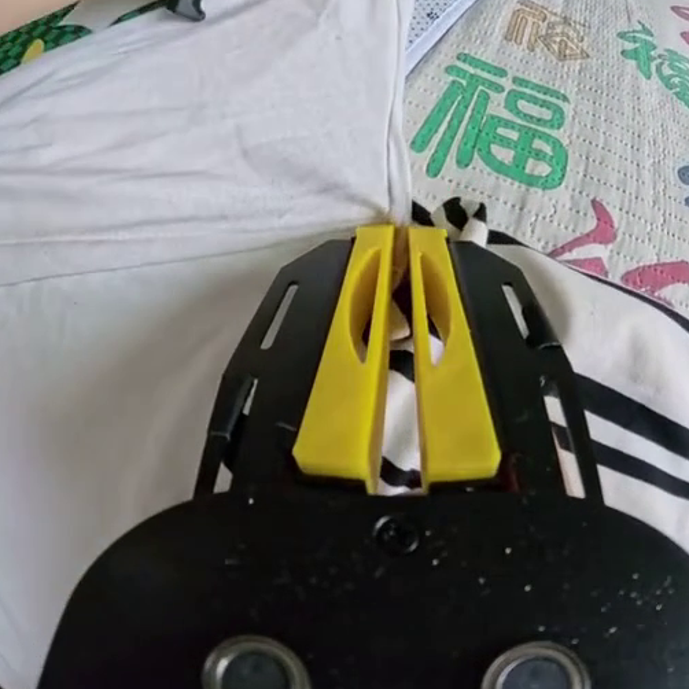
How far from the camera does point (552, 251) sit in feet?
0.702

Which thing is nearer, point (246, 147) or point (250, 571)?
point (250, 571)

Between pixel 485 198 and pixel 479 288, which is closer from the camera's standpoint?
pixel 479 288

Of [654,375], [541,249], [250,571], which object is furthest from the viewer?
[541,249]

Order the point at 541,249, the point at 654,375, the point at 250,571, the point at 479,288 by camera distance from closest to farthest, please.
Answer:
the point at 250,571
the point at 479,288
the point at 654,375
the point at 541,249

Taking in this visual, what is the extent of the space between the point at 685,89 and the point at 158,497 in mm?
554

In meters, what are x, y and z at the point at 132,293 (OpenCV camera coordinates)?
(-0.117, -0.022, 0.198)

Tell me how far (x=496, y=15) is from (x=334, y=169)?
25.5 centimetres

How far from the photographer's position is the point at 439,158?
22.8 cm

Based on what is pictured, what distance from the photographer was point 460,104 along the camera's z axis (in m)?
0.235

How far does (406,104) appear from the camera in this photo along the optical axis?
0.236 metres

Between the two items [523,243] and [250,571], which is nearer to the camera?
[250,571]

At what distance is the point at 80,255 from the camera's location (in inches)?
7.79

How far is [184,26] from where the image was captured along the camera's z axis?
0.226m

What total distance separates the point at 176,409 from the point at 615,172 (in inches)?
12.79

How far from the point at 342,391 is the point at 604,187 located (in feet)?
0.856

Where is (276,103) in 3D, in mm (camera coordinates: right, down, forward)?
(-48, -148, 211)

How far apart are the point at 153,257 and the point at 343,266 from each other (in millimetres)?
147

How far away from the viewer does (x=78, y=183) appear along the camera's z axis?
0.201 m

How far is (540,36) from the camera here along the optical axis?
0.816 ft

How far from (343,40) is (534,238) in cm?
19.5

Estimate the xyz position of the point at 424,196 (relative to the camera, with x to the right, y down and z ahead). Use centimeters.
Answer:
(4.9, -9.1, 22.3)

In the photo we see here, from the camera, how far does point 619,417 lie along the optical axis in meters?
0.170
